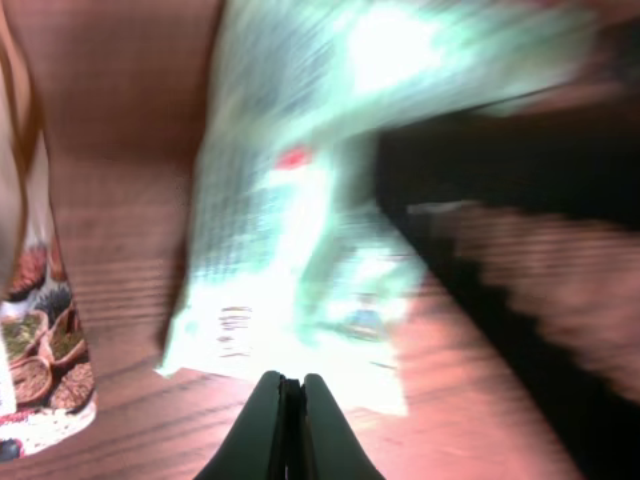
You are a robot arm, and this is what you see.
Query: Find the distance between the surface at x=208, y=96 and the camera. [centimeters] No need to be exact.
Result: around 11 cm
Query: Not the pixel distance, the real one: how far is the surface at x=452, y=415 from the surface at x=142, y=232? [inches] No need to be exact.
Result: around 6 in
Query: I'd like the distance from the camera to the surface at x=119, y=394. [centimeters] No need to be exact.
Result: around 15 cm
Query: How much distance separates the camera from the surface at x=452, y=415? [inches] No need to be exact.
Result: around 7 in
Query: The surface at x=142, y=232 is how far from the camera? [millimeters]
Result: around 124 mm
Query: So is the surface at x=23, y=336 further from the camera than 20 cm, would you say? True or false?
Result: false
